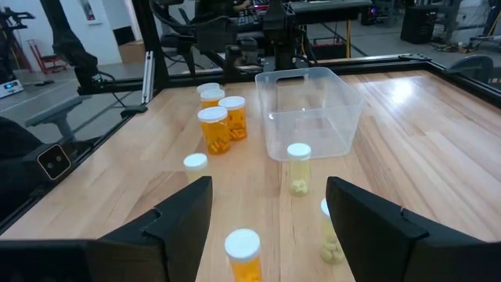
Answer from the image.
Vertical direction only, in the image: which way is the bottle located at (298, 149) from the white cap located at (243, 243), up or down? up
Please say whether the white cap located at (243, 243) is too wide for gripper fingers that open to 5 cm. no
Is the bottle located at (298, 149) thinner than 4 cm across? yes
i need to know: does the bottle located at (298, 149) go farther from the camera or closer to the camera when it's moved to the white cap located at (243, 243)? closer
